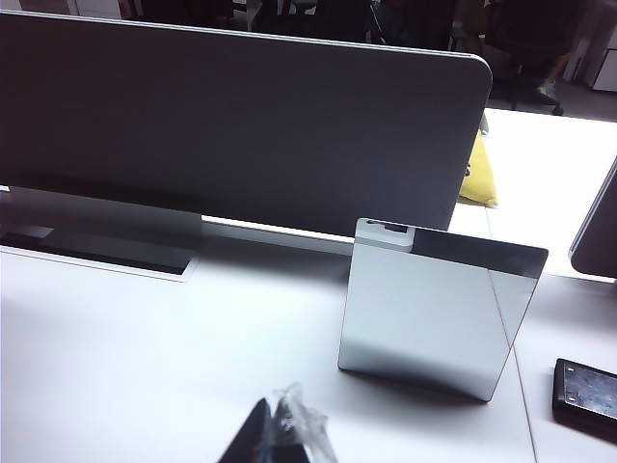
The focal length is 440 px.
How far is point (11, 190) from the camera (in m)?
0.810
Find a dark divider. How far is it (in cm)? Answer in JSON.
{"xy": [242, 126], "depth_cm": 68.6}
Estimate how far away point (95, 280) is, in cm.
70.2
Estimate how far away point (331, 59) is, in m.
0.599
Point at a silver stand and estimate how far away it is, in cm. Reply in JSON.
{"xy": [434, 309], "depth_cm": 50.8}
